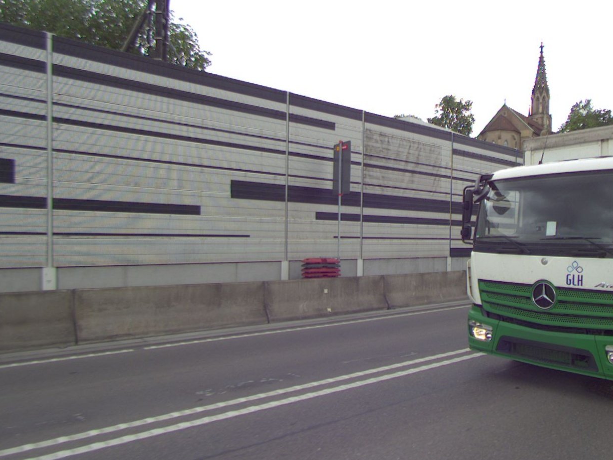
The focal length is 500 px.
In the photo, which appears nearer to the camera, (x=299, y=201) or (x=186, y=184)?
(x=186, y=184)

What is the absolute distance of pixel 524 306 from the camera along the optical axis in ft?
17.9

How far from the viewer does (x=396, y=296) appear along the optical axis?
1265cm

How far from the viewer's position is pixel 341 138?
12.6 meters

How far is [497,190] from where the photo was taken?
20.1 feet

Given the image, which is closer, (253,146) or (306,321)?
(306,321)

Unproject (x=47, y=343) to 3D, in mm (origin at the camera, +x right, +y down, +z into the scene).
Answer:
(-3912, 1678, 8062)

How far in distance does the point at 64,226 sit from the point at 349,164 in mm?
6995

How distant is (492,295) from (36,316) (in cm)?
683

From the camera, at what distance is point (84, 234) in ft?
32.2

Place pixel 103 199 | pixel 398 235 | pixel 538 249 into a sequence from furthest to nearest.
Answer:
1. pixel 398 235
2. pixel 103 199
3. pixel 538 249

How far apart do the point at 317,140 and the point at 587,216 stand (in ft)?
25.2

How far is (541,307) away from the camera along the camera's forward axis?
17.8 feet

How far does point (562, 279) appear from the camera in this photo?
5.04m

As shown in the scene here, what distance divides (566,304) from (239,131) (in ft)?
27.3

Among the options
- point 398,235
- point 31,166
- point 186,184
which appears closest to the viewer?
point 31,166

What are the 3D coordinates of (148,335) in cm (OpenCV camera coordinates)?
(-270, 176, 894)

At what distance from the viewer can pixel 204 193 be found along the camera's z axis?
36.7 ft

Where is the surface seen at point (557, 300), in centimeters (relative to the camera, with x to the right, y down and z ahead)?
(272, 73, 513)

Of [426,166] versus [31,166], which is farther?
[426,166]

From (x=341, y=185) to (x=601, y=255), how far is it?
813 centimetres

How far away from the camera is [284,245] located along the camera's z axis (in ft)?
40.5

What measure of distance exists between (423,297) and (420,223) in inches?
113
